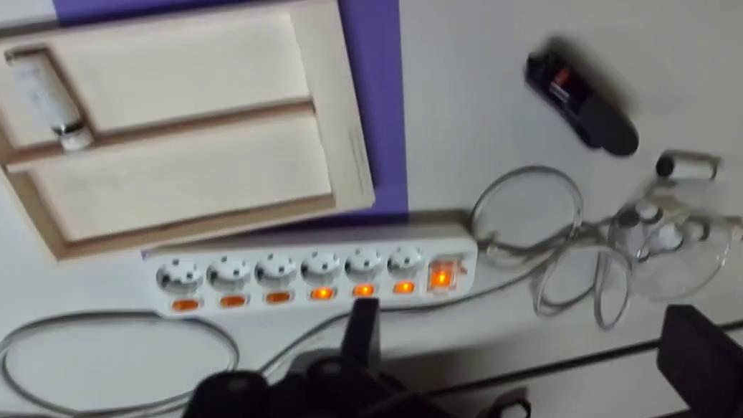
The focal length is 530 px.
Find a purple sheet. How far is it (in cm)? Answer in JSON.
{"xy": [385, 108], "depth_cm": 47.8}
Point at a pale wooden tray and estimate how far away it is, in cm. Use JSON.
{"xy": [355, 150], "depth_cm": 47.8}
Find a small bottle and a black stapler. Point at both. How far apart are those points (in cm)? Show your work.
Small bottle: at (47, 96), depth ~ 39.4 cm
Black stapler: at (582, 104), depth ~ 47.8 cm
Gap in the image plane ~ 42.5 cm
Depth gap = 47.8 - 39.4 = 8.4 cm
Straight-line distance = sqrt(gap in the image plane**2 + depth gap**2) = sqrt(42.5**2 + 8.4**2) = 43.3 cm
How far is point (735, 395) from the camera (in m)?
0.126
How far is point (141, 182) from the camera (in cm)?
45.8
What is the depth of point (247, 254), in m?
0.481
